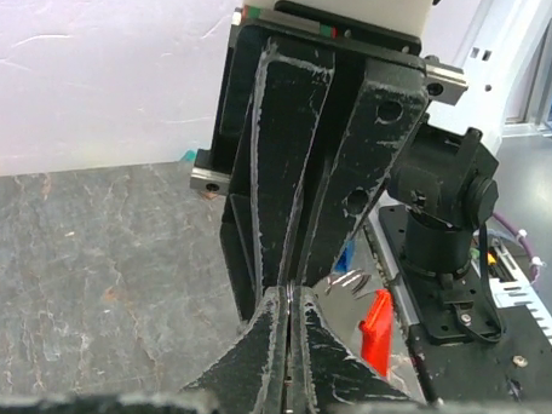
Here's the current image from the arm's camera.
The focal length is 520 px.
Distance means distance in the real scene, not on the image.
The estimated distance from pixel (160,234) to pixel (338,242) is 435 mm.
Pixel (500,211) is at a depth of 587 mm.
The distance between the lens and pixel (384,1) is 160 mm.
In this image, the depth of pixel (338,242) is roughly 179 mm.
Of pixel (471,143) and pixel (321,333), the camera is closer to pixel (321,333).
